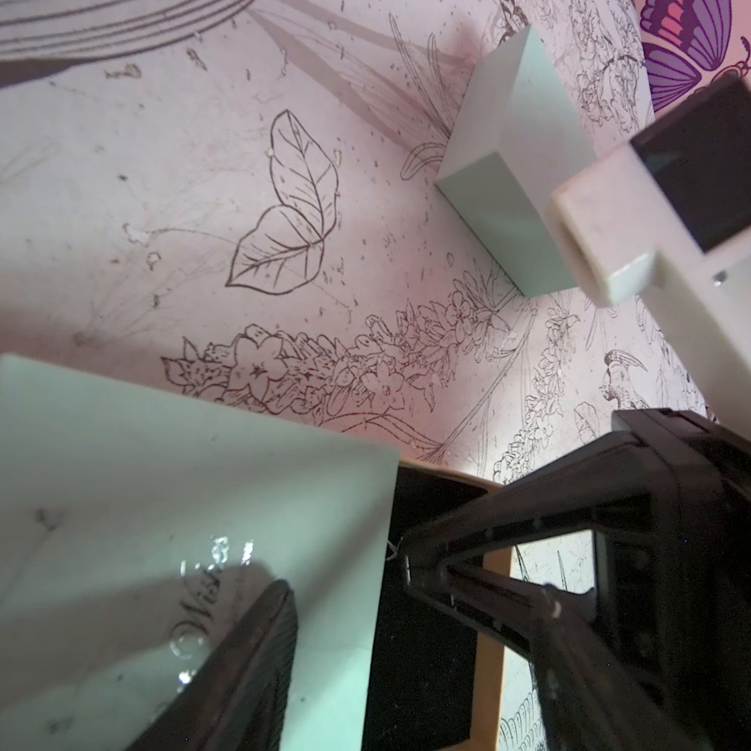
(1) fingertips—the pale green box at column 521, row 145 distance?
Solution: Around 18.5 cm to the pale green box at column 521, row 145.
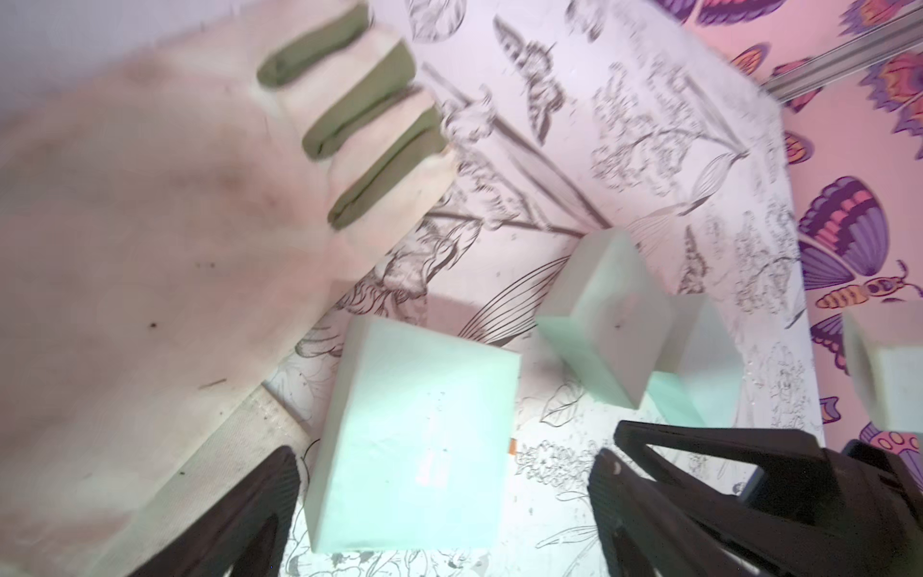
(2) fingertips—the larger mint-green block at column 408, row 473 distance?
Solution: Around 6.1 cm to the larger mint-green block at column 408, row 473.
